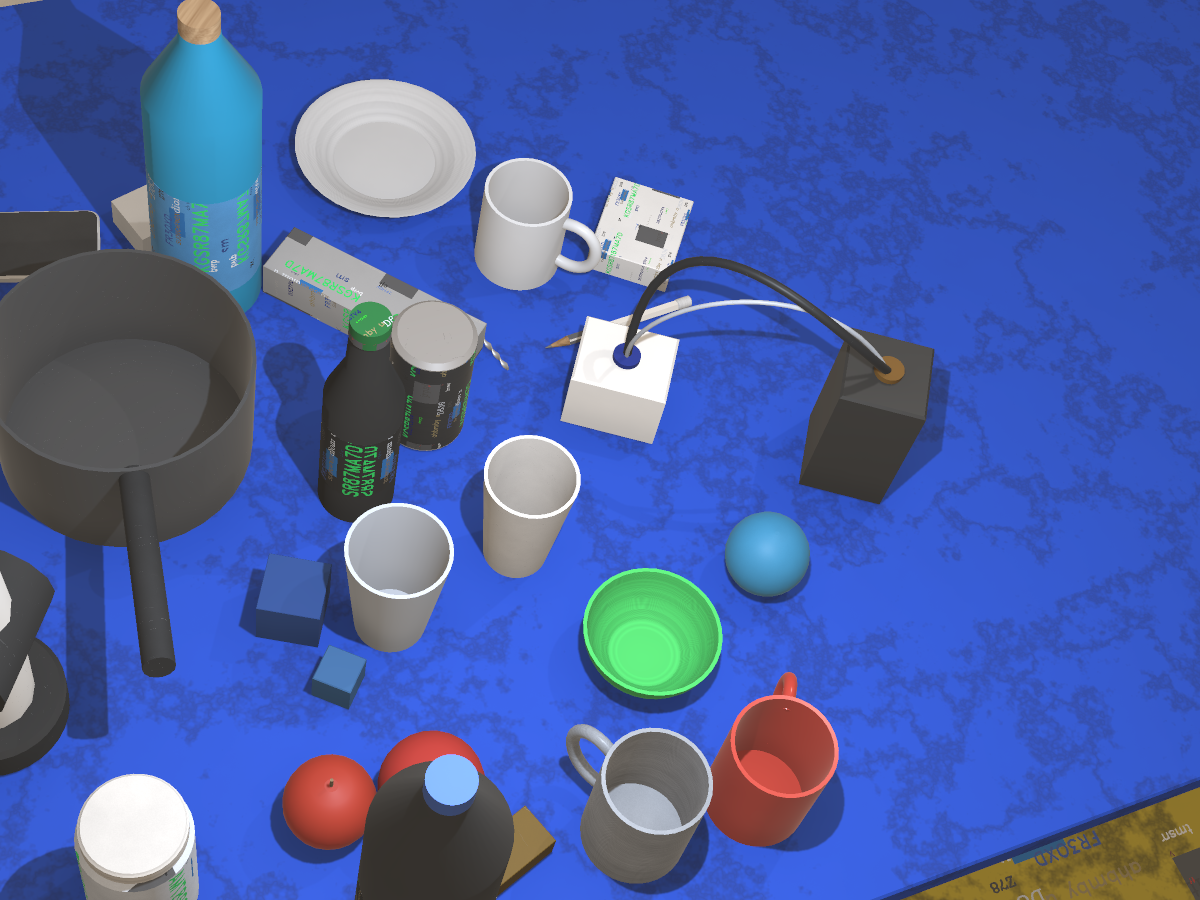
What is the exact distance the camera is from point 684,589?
143.7 centimetres

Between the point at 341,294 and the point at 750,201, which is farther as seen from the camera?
the point at 750,201

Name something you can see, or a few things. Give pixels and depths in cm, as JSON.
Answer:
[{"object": "bottle", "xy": [361, 419], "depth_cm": 134.3}, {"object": "block", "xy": [338, 677], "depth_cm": 135.9}]

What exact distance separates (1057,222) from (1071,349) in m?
0.15

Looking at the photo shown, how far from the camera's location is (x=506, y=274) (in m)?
1.59

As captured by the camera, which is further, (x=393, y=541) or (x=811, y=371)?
(x=811, y=371)

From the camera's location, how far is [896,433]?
57.52 inches

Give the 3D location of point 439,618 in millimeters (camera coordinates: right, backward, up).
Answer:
(-123, -1431, -129)

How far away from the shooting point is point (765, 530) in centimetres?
144.1

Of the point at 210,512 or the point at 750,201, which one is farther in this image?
the point at 750,201

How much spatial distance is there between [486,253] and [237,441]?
30.3 cm

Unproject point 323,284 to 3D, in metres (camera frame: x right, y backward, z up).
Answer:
(-0.227, -1.534, 0.136)

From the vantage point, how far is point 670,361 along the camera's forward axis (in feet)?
4.97

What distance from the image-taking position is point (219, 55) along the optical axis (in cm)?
132.5

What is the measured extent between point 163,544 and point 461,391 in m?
0.26

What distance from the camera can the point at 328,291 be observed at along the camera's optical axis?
1531 millimetres

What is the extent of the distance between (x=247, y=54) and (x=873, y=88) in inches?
23.43

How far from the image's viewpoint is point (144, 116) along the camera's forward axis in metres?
1.36
